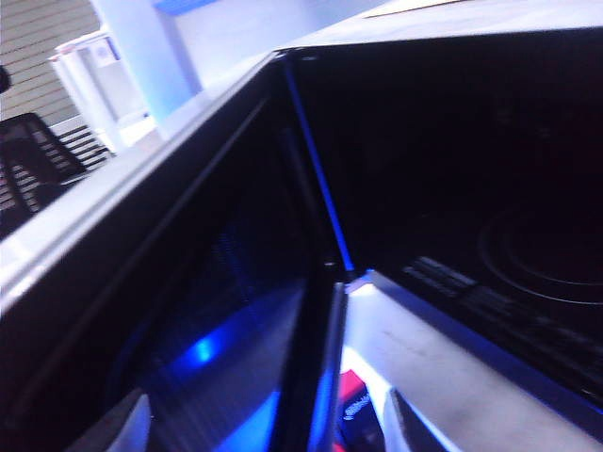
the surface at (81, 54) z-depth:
109 cm
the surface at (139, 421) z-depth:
9 cm
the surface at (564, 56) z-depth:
16 cm
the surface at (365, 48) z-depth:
25 cm
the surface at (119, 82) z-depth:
116 cm
